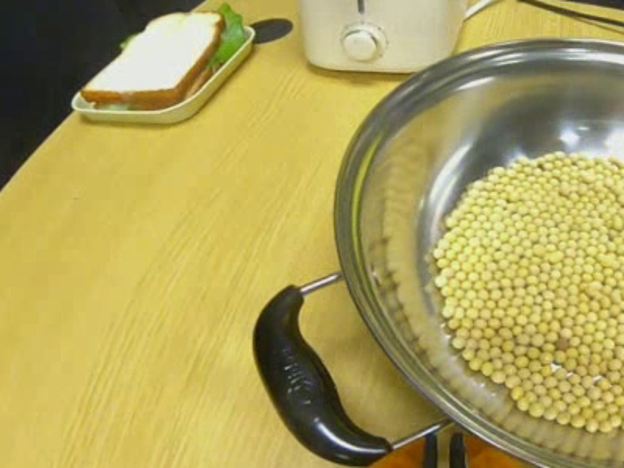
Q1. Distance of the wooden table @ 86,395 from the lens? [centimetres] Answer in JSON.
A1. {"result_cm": 23.7}

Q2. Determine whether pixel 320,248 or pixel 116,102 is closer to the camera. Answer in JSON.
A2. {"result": "pixel 320,248"}

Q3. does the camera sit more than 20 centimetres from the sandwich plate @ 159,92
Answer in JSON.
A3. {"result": true}

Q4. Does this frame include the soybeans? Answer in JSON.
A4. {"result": true}

